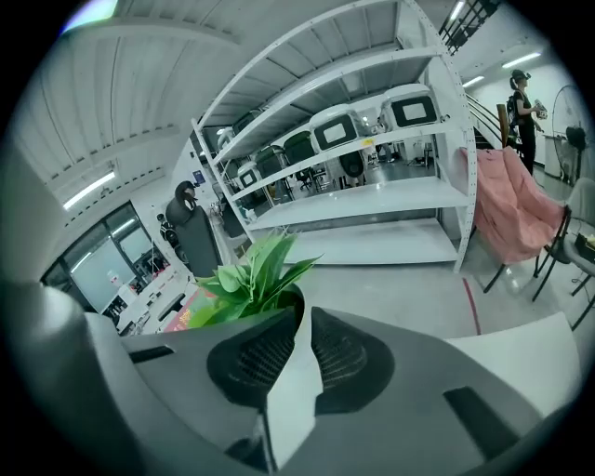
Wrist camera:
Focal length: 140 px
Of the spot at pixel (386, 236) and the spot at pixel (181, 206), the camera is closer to the spot at pixel (181, 206).
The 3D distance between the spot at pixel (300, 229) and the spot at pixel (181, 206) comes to 163.8 cm.
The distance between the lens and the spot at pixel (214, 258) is 56.8 cm.
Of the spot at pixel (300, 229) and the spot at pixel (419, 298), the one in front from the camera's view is the spot at pixel (419, 298).
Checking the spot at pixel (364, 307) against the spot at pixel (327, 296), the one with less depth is the spot at pixel (364, 307).
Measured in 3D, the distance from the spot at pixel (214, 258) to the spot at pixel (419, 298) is 128.3 cm.
